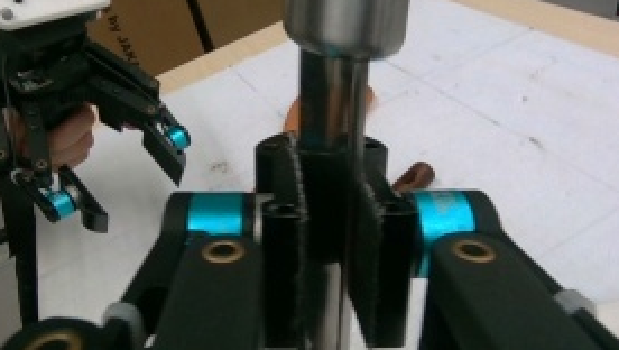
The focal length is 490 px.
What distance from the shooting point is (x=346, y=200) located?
0.091m

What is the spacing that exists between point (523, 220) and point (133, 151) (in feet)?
1.170

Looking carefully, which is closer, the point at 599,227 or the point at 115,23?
the point at 599,227

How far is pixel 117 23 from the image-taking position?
1855mm

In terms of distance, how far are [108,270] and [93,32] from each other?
68.68 inches

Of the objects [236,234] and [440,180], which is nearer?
[236,234]

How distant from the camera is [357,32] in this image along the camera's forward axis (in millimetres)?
80

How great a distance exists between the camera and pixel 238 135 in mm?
462

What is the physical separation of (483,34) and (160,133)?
360 millimetres

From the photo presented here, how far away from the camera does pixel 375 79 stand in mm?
487

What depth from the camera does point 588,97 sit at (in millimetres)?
399

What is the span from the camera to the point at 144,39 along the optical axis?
76.03 inches

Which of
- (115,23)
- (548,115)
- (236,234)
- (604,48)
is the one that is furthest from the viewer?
(115,23)

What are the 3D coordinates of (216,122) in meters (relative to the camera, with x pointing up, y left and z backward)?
(0.054, 0.095, -0.489)

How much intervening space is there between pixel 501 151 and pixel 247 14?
72.96 inches

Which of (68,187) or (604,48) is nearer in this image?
(68,187)

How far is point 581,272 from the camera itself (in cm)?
28.6

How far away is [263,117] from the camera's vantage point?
1.561 ft

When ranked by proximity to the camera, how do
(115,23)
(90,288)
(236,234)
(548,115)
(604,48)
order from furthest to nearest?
(115,23), (604,48), (548,115), (90,288), (236,234)

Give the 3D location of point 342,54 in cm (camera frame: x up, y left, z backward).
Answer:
(2.0, -0.5, -8.2)

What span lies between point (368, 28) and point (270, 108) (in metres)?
0.413

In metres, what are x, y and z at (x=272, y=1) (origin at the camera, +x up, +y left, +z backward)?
(0.750, 0.161, -2.066)

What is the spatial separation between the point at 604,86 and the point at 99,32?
6.077ft
